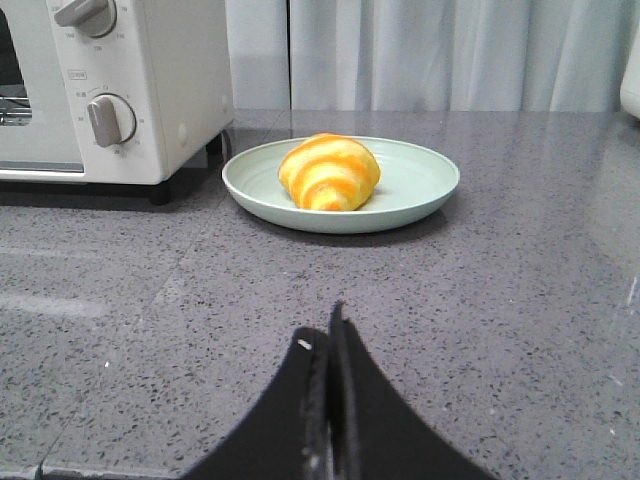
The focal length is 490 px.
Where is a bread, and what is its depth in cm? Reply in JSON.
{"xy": [330, 172], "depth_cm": 37.3}
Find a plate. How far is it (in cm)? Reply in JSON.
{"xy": [418, 177], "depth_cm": 44.5}
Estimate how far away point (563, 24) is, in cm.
66.7
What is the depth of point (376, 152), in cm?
49.0
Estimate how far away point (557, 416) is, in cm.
20.8
